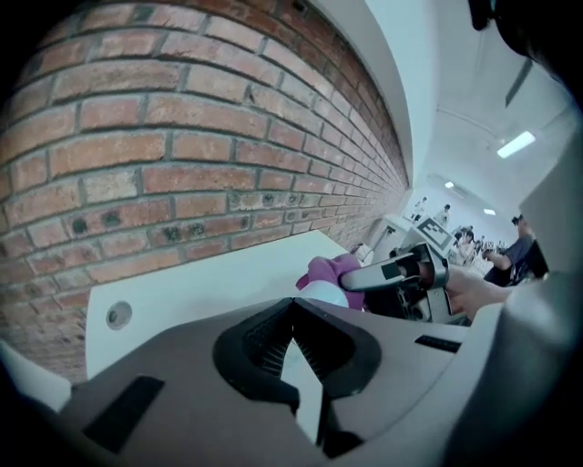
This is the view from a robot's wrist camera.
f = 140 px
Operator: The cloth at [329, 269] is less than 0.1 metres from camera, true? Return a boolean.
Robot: false
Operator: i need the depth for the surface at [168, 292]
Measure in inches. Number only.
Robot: 9
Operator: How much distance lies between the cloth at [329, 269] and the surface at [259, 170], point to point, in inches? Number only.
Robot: 11
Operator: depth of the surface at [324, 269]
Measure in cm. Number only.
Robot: 18
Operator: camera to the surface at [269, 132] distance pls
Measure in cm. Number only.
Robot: 27
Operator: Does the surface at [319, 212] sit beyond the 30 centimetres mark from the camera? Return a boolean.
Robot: true
